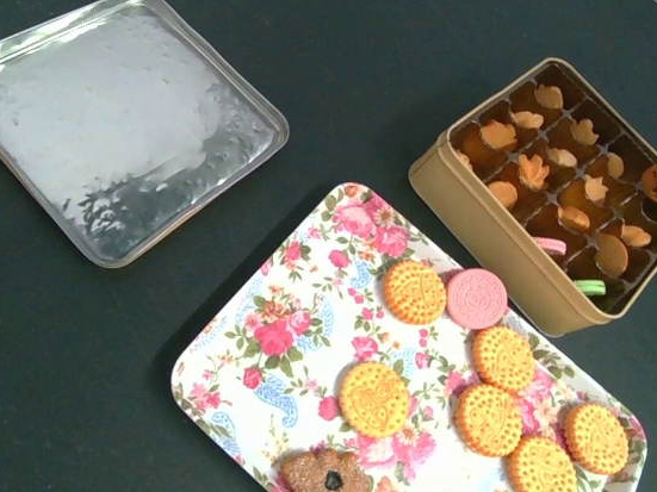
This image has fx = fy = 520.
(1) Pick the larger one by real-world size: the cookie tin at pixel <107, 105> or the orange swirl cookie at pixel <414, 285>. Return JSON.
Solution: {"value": "cookie tin"}
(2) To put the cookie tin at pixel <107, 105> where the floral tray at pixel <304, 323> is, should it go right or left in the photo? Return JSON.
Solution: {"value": "right"}
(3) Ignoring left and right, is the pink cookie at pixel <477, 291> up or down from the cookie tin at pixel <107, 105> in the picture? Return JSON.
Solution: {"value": "down"}
